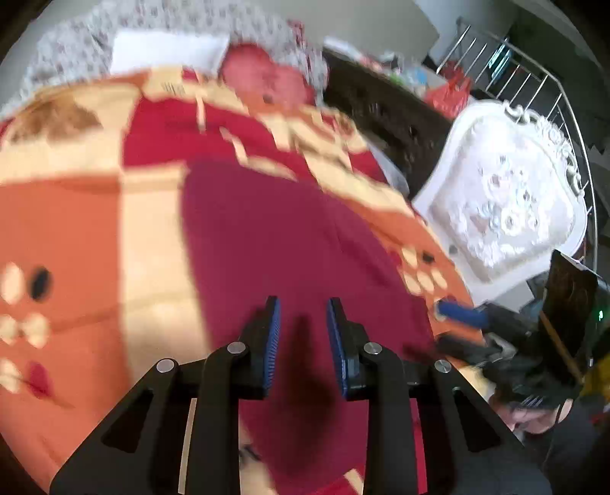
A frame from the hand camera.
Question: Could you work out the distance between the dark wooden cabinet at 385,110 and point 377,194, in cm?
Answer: It's about 78.8 centimetres.

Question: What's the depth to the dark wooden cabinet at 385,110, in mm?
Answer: About 939 millimetres.

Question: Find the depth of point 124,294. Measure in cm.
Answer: Its depth is about 14.1 centimetres.

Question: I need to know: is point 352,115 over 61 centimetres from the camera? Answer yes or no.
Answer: Yes

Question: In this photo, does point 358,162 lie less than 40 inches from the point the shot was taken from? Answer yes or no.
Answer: Yes

